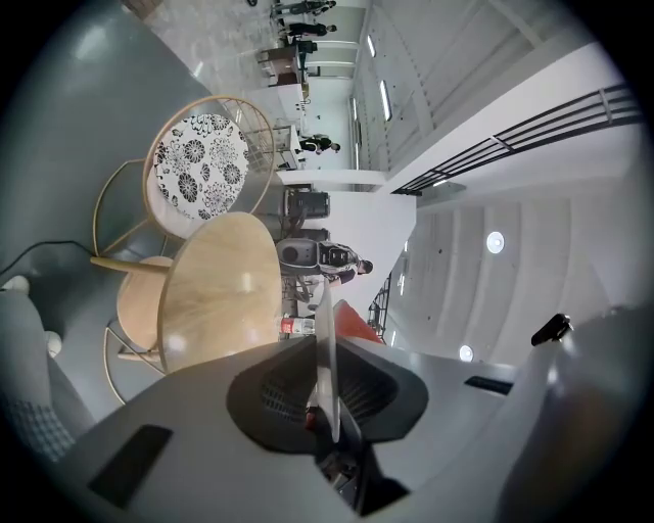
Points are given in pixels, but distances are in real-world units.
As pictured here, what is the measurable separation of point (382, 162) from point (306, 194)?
222.7cm

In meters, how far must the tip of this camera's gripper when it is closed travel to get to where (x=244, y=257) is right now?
0.353

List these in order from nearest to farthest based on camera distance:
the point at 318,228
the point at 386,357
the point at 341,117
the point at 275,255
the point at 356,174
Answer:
the point at 386,357 < the point at 275,255 < the point at 356,174 < the point at 318,228 < the point at 341,117

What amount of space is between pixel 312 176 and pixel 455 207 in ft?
15.089

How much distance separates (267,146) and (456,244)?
5.919 m

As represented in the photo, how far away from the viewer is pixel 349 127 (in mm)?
4523

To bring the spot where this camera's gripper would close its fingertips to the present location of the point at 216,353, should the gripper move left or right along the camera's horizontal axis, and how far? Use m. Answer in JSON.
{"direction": "left", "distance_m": 0.228}

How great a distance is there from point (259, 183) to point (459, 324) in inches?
255.31

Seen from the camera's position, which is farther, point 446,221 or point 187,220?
point 446,221

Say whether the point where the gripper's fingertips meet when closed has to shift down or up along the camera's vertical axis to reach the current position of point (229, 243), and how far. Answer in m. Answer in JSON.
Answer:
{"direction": "up", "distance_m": 0.090}

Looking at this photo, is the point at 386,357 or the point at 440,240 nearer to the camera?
the point at 386,357

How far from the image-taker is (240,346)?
34.2 centimetres

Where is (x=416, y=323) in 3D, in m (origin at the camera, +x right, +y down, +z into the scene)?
(3.813, 2.640, 5.639)

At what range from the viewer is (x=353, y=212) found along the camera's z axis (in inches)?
150.23

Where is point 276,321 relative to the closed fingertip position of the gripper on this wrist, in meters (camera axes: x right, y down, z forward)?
(-0.205, 0.196, 0.479)

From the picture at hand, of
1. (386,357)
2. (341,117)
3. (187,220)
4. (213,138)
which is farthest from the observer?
(341,117)

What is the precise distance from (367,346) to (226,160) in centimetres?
67.9

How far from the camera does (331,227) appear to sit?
12.456ft

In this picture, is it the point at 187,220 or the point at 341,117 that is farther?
the point at 341,117

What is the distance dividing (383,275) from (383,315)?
266.5cm

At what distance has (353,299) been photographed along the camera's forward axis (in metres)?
4.255

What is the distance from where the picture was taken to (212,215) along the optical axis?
0.506m

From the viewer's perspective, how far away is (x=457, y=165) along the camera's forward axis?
6.713 feet

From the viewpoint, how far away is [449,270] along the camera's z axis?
14.901 feet

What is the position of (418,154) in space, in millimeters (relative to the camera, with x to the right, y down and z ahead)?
(1389, -1572, 1826)

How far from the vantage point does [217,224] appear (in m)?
0.261

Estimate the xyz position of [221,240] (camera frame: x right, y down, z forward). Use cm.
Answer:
(-21.1, -4.0, 27.9)
